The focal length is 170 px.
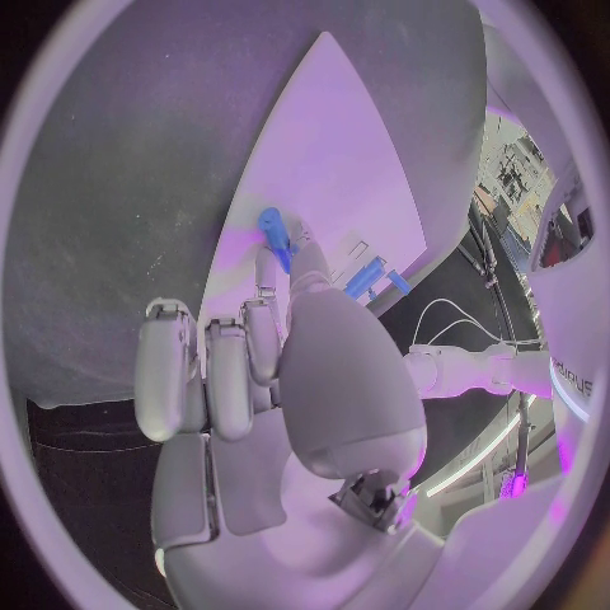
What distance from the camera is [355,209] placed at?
133 mm

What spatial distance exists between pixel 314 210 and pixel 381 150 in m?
0.06

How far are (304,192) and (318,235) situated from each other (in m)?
0.04

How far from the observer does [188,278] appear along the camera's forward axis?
0.375ft

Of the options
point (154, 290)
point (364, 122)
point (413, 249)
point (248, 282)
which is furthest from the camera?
point (413, 249)

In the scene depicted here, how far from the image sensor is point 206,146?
60 millimetres

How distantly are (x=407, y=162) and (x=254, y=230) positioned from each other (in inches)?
5.55

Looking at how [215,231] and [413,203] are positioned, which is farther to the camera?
[413,203]

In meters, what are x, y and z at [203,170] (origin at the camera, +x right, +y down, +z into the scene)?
(-0.047, -0.053, 0.067)

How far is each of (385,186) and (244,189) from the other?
0.391 feet

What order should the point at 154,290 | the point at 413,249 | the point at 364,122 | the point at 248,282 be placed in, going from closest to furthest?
the point at 364,122
the point at 154,290
the point at 248,282
the point at 413,249

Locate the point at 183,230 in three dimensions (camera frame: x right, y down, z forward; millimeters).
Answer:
(-68, -35, 85)

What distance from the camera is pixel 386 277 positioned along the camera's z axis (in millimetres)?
307

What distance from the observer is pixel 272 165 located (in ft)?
0.26

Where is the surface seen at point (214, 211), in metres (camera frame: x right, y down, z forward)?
(-0.049, -0.043, 0.087)

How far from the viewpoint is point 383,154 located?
0.327ft

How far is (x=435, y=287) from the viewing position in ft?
2.05

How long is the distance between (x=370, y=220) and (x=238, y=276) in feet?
0.43

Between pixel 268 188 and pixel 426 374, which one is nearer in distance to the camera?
pixel 268 188

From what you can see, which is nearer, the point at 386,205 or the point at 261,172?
the point at 261,172

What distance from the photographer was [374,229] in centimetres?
16.9

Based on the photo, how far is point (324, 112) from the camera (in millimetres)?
67

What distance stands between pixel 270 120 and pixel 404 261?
325 mm
